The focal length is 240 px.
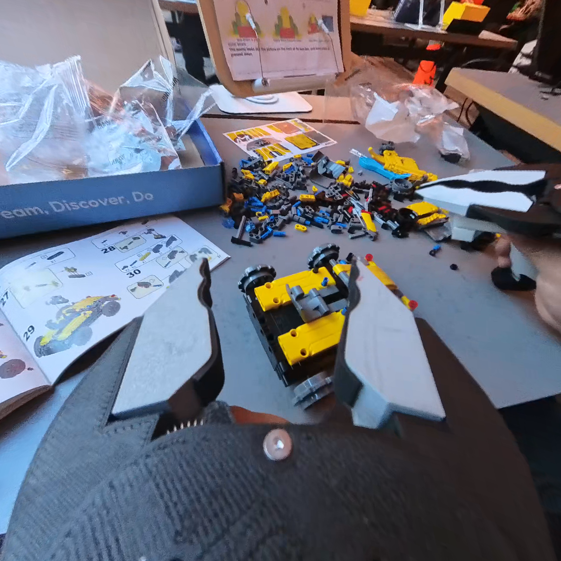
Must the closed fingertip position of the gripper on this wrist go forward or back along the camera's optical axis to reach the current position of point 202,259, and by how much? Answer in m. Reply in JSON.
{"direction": "back", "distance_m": 0.027}

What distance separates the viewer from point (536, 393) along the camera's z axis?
0.216 meters

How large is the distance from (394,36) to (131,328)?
6.774ft

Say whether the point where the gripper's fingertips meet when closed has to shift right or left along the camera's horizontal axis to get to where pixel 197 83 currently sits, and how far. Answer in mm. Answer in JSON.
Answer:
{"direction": "left", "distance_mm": 115}

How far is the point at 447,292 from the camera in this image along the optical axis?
27.7 centimetres

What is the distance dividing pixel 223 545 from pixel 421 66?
3954mm

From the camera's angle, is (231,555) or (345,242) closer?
(231,555)

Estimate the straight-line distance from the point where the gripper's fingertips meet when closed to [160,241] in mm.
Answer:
187

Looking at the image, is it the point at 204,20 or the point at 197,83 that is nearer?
the point at 197,83

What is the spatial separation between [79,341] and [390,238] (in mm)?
355

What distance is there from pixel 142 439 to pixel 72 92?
1.171 ft

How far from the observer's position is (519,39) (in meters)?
2.987

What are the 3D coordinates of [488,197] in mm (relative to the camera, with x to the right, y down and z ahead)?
(197, -79, 222)

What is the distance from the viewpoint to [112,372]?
0.068 meters

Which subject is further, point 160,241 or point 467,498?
point 160,241

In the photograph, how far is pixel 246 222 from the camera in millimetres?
306

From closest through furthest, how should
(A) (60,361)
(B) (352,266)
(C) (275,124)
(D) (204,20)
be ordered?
1. (B) (352,266)
2. (A) (60,361)
3. (D) (204,20)
4. (C) (275,124)

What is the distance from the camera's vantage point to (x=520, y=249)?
23.1 cm

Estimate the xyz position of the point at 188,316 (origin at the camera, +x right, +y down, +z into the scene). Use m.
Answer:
(-0.035, 0.013, 0.088)

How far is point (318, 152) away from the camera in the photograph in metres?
0.394

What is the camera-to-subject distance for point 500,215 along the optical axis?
0.207 metres

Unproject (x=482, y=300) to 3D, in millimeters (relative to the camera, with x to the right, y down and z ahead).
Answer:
(235, 24, 275)

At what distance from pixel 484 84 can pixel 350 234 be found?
2.067 ft

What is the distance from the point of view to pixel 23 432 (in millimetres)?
161

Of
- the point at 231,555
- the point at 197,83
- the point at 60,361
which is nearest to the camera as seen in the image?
the point at 231,555

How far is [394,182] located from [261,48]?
33.1 cm

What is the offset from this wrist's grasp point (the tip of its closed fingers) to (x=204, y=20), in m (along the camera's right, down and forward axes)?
(-0.115, -0.379, 0.205)
